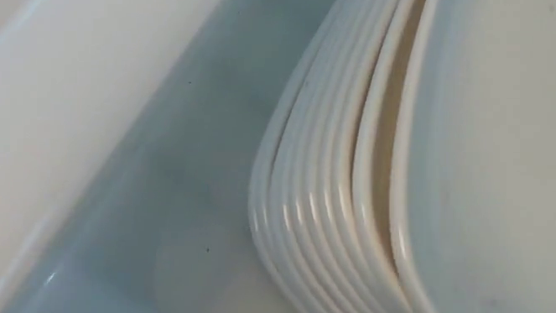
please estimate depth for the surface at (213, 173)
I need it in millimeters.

The surface at (213, 173) sits 248 millimeters from the camera.

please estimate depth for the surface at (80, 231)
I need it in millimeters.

The surface at (80, 231) sits 224 millimeters from the camera.

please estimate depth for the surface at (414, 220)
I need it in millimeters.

The surface at (414, 220) sits 183 millimeters from the camera.

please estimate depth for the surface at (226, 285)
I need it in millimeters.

The surface at (226, 285) sits 240 millimeters from the camera.

